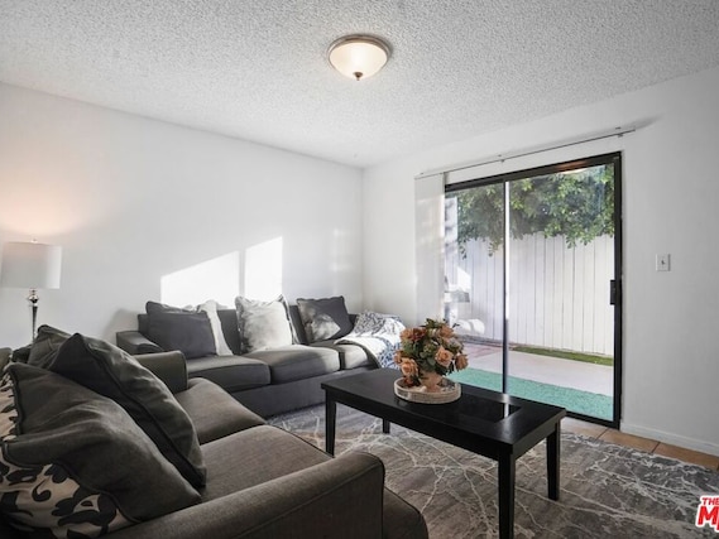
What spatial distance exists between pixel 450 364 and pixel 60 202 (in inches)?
121

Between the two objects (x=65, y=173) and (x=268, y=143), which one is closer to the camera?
(x=65, y=173)

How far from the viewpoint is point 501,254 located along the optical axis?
3848 millimetres

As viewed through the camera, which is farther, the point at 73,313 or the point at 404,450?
the point at 73,313

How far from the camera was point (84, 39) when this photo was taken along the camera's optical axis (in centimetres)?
231

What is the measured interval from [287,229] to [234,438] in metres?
3.02

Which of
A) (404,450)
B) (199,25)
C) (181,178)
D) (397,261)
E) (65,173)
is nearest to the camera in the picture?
(199,25)

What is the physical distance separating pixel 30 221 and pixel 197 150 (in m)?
1.44

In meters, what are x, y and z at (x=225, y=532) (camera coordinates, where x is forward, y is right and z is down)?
(0.78, -0.26, 0.51)

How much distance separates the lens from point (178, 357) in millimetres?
2223

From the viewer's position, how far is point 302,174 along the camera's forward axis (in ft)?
15.0

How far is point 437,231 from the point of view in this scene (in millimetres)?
4277

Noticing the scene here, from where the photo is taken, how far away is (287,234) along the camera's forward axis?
4397 millimetres

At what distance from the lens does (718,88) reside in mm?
2646

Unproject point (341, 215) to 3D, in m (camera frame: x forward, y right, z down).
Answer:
(4.93, -0.22, -0.67)

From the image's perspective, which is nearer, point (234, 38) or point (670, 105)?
point (234, 38)

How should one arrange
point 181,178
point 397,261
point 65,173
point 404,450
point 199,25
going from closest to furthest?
point 199,25
point 404,450
point 65,173
point 181,178
point 397,261

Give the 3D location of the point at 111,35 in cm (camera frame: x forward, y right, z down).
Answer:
(227, -141, -133)

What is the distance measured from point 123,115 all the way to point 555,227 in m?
3.79

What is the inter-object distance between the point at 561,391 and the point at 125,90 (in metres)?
4.30

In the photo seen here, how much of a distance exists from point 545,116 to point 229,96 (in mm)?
2603

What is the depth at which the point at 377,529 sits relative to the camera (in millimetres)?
1034

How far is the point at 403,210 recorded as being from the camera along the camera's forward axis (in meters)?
4.65
